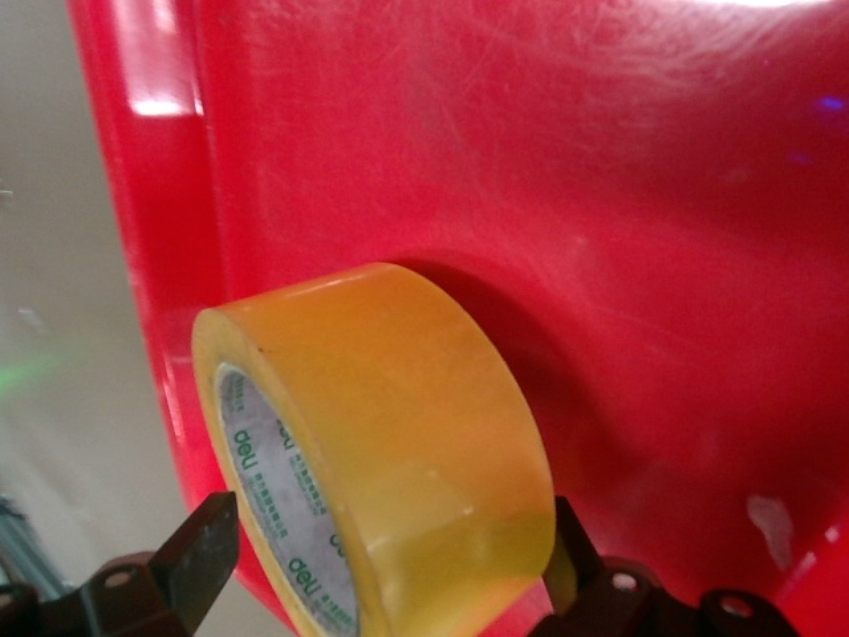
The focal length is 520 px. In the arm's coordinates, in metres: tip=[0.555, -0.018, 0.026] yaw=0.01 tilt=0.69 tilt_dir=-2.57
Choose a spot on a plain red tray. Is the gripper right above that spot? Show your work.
Plain red tray: pixel (617, 175)
Spot straight below the gripper: (434, 464)
Gap right in the image ≈ 0.048 m
Gap up in the image ≈ 0.106 m
Image right, in the arm's axes = (cos(yaw), sin(yaw)) = (cos(0.01), sin(0.01)) = (1.000, 0.010)
Image up, in the arm's axes = (-sin(yaw), cos(yaw)) = (-0.010, 1.000)
Move = gap right · image right + gap up · image up = 0.048 · (1.000, 0.010) + 0.106 · (-0.010, 1.000) = (0.047, 0.106) m
New position = tip + move = (0.555, -0.018) + (0.047, 0.106) = (0.602, 0.088) m
Distance to move = √(0.047² + 0.106²) = 0.116 m
Lined up (within 0.02 m)? 0.116 ≥ 0.02, so no
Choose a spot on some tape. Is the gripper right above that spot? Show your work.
Tape: pixel (373, 430)
Spot straight below the gripper: (434, 464)
Gap right in the image ≈ 0.023 m (as if seen from straight overhead; perspective puts the point's pixel left of the landing spot)
Gap up in the image ≈ 0.063 m
Image right, in the arm's axes = (cos(yaw), sin(yaw)) = (cos(0.01), sin(0.01)) = (1.000, 0.010)
Image up, in the arm's axes = (-sin(yaw), cos(yaw)) = (-0.010, 1.000)
Move = gap right · image right + gap up · image up = 0.023 · (1.000, 0.010) + 0.063 · (-0.010, 1.000) = (0.022, 0.063) m
New position = tip + move = (0.555, -0.018) + (0.022, 0.063) = (0.577, 0.045) m
Distance to move = √(0.022² + 0.063²) = 0.067 m
Lined up (within 0.02 m)? 0.067 ≥ 0.02, so no
